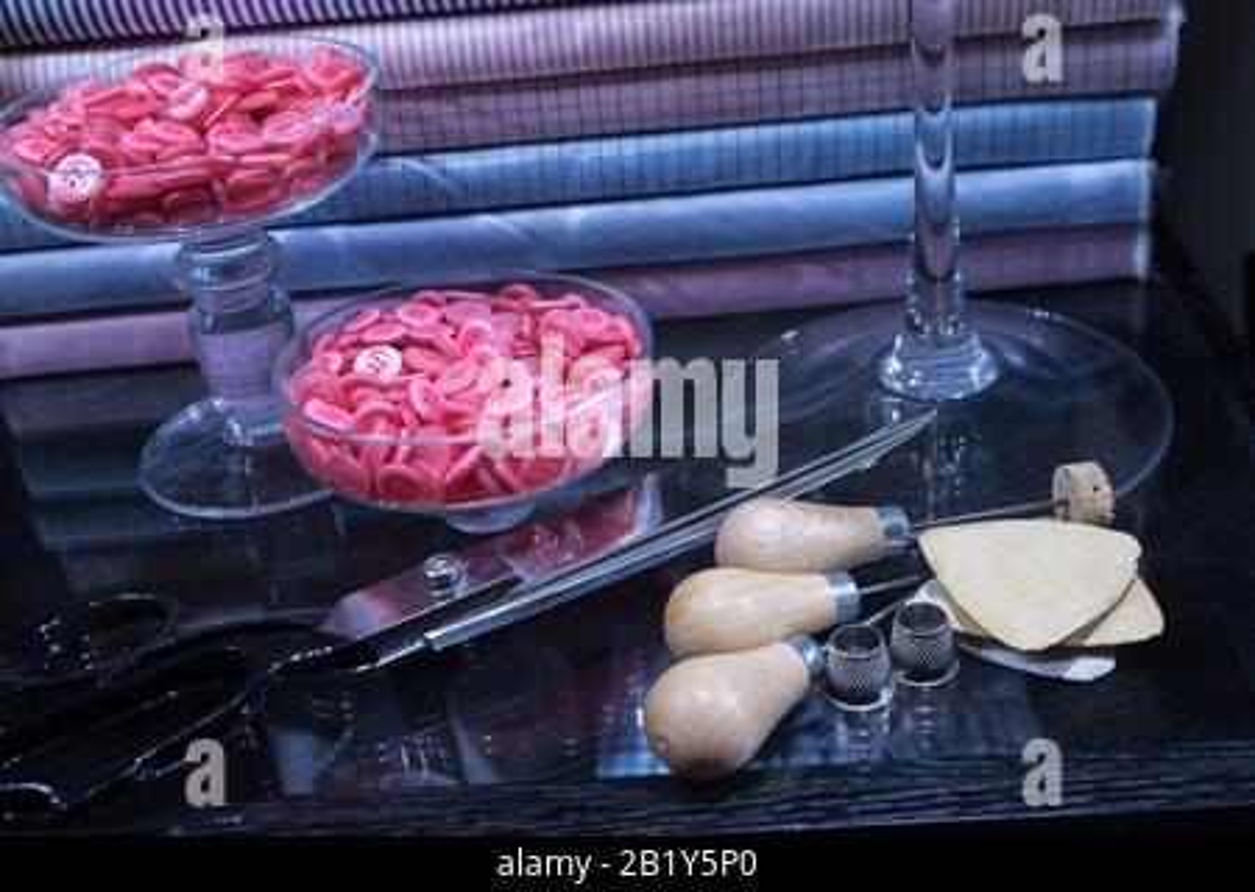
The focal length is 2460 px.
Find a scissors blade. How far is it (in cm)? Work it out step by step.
Pixel: (659, 544)
Endpoints: (380, 662), (932, 416)
Span in pixels = √((932 - 380)² + (662 - 416)²) = 604 px
Physical span ≈ 18.0 cm
Distance from the camera = focal length × physical span / span in pixels = 2460 × 18.0 / 604 = 73.3 cm
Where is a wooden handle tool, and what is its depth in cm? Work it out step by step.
Pixel: (879, 525)
Endpoints: (715, 547), (1114, 494)
Span in pixels = √((1114 - 715)² + (547 - 494)²) = 403 px
Physical span ≈ 11.7 cm
Distance from the camera = focal length × physical span / span in pixels = 2460 × 11.7 / 403 = 71.4 cm
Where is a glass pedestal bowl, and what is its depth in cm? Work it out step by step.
Pixel: (469, 425)
Endpoints: (285, 411), (651, 397)
Span in pixels = √((651 - 285)² + (411 - 397)²) = 366 px
Physical span ≈ 10.8 cm
Distance from the camera = focal length × physical span / span in pixels = 2460 × 10.8 / 366 = 72.6 cm
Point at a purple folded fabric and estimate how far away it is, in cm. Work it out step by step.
Pixel: (765, 90)
Endpoints: (386, 124), (1172, 57)
Span in pixels = √((1172 - 386)² + (124 - 57)²) = 789 px
Physical span ≈ 26.6 cm
Distance from the camera = focal length × physical span / span in pixels = 2460 × 26.6 / 789 = 82.9 cm
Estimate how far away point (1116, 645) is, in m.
0.69
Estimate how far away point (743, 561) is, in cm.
70.8
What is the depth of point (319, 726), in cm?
69.6
